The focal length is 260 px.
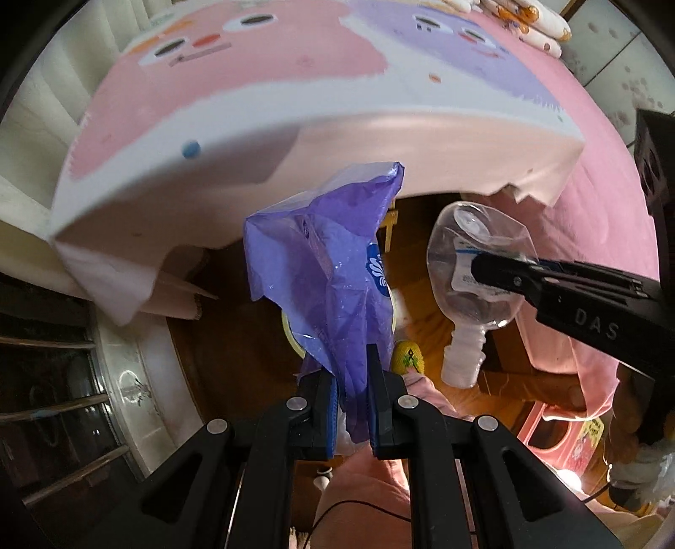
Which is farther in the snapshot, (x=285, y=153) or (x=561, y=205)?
(x=561, y=205)

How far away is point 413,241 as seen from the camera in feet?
2.76

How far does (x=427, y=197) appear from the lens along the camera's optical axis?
88.7cm

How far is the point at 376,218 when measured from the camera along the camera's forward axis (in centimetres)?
11.0

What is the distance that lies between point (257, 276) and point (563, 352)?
0.64m

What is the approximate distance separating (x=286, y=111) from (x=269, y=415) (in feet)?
0.57

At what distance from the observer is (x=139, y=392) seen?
35.9 centimetres

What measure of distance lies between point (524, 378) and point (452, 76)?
708 mm

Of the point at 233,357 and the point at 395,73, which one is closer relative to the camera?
the point at 395,73

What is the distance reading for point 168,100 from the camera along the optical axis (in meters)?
0.13

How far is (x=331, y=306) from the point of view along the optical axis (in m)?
0.10

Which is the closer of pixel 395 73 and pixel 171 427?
pixel 395 73

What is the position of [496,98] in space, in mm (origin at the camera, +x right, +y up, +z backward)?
(151, 193, -183)

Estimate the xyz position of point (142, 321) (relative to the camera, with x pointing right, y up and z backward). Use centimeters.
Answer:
(-47.6, -7.9, -45.7)

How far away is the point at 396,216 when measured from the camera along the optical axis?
717 mm

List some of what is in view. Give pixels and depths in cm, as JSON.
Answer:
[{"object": "purple plastic wrapper", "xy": [325, 270], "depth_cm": 9.7}]

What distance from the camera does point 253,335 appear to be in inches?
27.65

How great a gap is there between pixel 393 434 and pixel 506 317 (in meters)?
0.14
